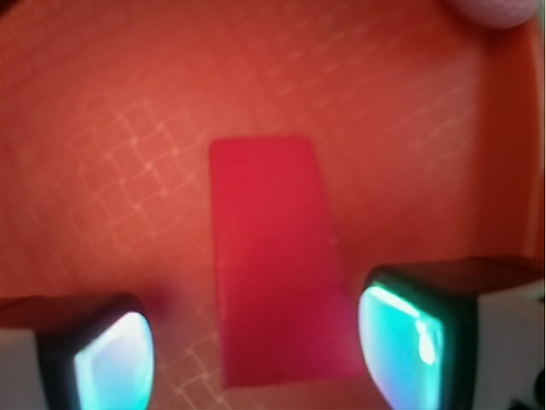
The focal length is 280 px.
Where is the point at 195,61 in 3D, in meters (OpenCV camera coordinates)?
(-0.022, -0.050, 0.094)

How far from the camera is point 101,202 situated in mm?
91

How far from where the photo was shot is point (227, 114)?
9.4 centimetres

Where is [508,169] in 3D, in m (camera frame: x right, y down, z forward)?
(0.089, -0.014, 0.093)

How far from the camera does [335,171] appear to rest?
9.6 cm

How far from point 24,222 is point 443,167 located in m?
0.148

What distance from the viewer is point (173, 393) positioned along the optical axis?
0.299 feet

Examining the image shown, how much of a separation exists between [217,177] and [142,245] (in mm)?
33

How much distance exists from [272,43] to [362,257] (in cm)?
8.1

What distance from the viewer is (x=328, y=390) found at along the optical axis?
0.094 m

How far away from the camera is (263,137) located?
0.309ft

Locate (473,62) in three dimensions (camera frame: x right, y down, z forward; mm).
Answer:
(83, -57, 100)

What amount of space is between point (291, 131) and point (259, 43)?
3.3 centimetres

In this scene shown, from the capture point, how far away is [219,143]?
3.67 inches

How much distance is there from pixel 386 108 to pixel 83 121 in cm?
10.5

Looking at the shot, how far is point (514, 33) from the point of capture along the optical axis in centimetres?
8.9

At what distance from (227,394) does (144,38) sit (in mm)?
124

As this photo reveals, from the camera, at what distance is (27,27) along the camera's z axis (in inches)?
3.48
